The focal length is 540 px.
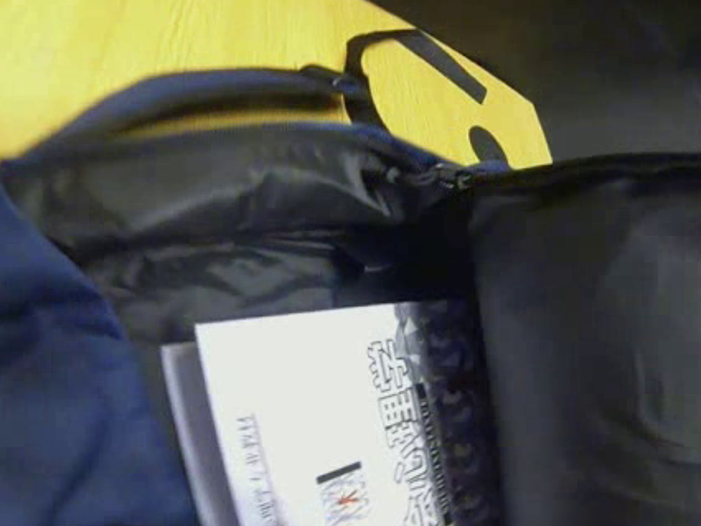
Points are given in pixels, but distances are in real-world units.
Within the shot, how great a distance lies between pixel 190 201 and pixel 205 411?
0.076 metres

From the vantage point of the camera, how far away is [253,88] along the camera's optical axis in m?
0.236

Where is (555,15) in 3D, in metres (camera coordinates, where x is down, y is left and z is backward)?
(-0.262, -0.187, -0.399)

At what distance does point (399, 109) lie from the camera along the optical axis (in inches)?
14.34

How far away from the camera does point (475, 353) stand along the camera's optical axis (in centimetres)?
23.5

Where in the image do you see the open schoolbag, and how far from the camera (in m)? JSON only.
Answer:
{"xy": [25, 421], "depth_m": 0.135}

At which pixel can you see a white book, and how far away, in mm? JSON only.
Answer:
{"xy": [330, 470], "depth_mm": 168}

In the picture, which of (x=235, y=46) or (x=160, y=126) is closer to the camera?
(x=160, y=126)

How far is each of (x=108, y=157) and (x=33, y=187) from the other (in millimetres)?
26

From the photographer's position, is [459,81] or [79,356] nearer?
[79,356]

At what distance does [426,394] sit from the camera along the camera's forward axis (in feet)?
0.683

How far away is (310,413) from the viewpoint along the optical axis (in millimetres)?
171

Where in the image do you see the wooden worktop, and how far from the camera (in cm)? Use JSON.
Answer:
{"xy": [25, 9], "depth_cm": 20.8}

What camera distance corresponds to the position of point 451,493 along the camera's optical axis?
0.658 ft

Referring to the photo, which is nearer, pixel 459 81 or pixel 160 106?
pixel 160 106

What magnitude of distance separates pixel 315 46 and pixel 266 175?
0.690 feet

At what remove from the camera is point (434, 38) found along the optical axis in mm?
461

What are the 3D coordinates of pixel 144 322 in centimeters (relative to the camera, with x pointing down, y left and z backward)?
(2.2, 7.2, -17.3)

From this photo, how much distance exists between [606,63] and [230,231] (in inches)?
18.08

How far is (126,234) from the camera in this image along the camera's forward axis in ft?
0.498
